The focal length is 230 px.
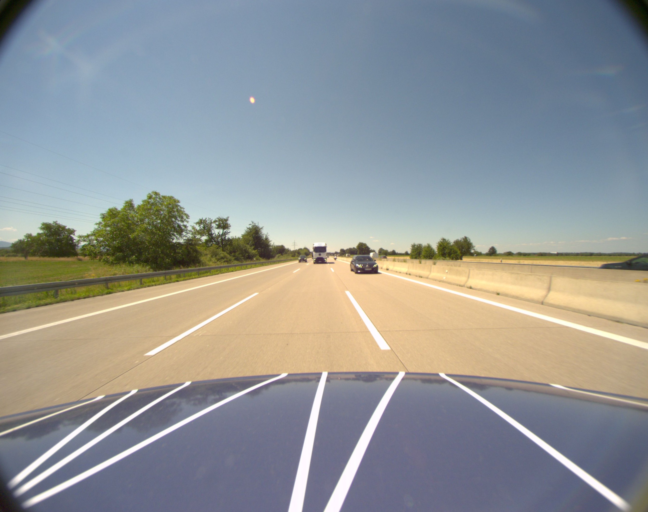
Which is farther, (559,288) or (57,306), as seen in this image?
(57,306)

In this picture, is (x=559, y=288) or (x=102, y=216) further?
(x=102, y=216)

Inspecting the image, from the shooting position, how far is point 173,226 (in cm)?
2830

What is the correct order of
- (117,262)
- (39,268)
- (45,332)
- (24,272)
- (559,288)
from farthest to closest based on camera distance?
1. (39,268)
2. (24,272)
3. (117,262)
4. (559,288)
5. (45,332)

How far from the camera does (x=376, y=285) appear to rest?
1190 cm

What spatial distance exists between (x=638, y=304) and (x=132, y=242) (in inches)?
1413

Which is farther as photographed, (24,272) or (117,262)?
(24,272)

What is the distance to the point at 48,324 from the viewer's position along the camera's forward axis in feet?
19.8

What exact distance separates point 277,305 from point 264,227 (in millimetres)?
70881

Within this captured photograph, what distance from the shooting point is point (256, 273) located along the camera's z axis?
21.6 metres

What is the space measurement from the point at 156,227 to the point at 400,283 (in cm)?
2931

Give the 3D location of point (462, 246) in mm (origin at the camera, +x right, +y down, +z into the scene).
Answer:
(44455, -3977, 73608)

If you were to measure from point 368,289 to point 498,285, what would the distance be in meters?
4.90

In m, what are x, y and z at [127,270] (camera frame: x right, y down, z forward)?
(-19.23, 1.14, 22.13)

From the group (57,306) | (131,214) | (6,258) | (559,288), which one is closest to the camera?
(559,288)

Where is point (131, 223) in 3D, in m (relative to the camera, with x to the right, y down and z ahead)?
(-22.00, -3.97, 25.89)

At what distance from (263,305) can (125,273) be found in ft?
71.7

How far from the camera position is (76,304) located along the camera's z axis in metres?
8.68

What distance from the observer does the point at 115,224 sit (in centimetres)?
2567

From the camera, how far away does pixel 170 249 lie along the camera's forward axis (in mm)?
29687

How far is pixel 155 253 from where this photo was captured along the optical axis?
83.9 ft

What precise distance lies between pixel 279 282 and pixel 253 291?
11.2ft

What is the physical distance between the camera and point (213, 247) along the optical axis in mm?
40894
